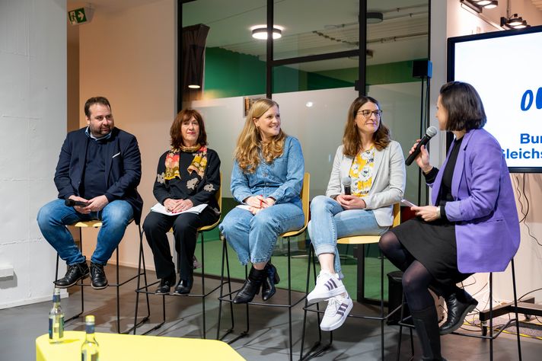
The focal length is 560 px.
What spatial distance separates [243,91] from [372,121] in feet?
7.33

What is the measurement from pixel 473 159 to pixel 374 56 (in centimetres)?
200

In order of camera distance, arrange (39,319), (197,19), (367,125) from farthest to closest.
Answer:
(197,19) > (39,319) > (367,125)

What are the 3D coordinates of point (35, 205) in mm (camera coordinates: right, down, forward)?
(-1951, 205, 4613)

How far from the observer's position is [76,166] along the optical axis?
395 centimetres

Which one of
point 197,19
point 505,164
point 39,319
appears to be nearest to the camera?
point 505,164

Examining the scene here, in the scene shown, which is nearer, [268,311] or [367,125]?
[367,125]

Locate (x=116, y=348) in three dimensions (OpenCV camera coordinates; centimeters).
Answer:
(-59, 65, 215)

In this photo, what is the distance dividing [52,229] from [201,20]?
2.89 m

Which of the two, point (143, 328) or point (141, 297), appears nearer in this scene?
point (143, 328)

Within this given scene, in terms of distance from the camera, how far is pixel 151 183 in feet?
19.6

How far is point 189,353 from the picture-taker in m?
2.06

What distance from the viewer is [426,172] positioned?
10.1 feet

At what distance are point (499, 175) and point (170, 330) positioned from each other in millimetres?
2336

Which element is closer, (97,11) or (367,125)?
(367,125)

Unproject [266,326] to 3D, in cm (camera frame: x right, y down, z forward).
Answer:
(-3, 102, 390)

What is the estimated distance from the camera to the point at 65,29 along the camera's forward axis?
4859mm

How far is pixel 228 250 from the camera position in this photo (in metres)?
5.45

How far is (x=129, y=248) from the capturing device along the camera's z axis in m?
6.21

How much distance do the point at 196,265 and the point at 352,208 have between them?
3.80 ft

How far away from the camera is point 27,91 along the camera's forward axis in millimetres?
4586

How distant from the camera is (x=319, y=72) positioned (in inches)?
190

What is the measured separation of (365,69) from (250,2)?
58.1 inches
